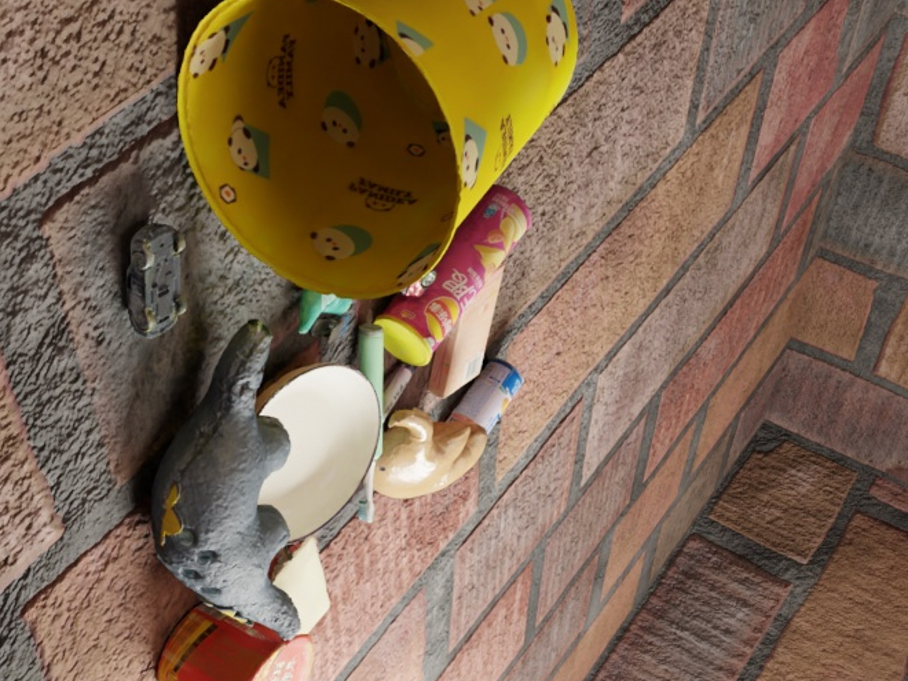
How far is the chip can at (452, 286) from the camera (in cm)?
134.8
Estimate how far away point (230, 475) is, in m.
1.065
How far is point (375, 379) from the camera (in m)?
1.321
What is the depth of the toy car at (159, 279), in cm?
94.4
